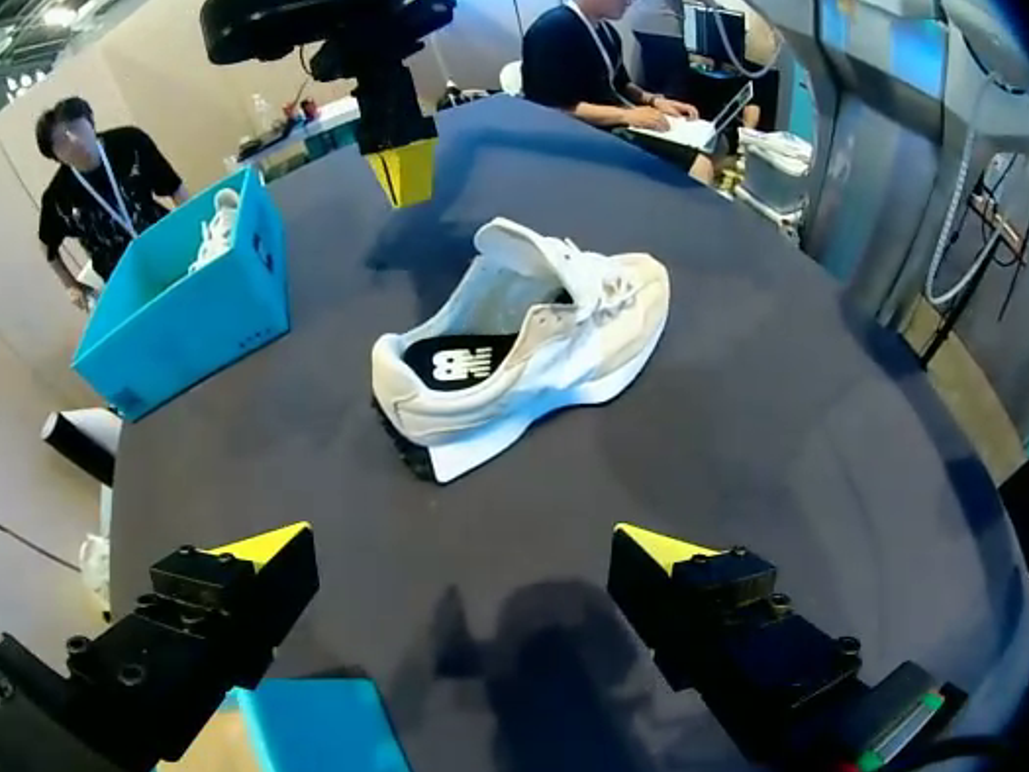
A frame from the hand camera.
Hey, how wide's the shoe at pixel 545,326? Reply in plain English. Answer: Side to side, the width of the shoe at pixel 545,326 is about 13.5cm.
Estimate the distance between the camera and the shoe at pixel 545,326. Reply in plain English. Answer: The scene depth at the shoe at pixel 545,326 is 27.3cm.
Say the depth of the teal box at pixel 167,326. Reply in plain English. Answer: In camera coordinates, the teal box at pixel 167,326 has a depth of 40.7cm.
